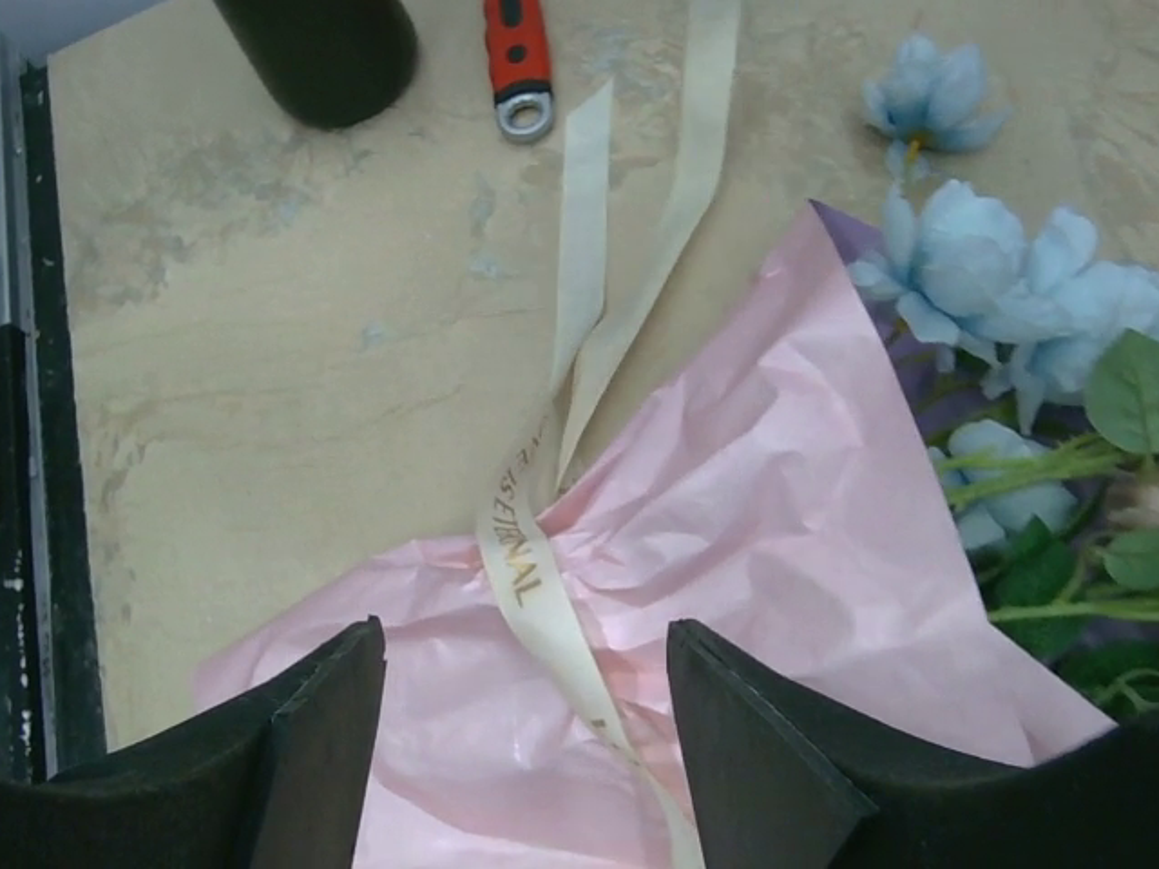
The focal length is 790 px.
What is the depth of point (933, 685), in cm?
20.2
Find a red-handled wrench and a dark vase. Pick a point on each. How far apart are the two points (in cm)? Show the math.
Red-handled wrench: at (531, 53), depth: about 44.7 cm
Dark vase: at (328, 49), depth: about 42.8 cm
Difference in the image plane: about 11.1 cm
Depth difference = 44.7 - 42.8 = 1.9 cm
Straight-line distance = sqrt(difference in the image plane^2 + depth difference^2) = sqrt(11.1^2 + 1.9^2) = 11.3 cm
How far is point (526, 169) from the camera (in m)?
0.44
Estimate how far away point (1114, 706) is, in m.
0.27
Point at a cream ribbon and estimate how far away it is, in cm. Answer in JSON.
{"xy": [589, 344], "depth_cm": 38.8}
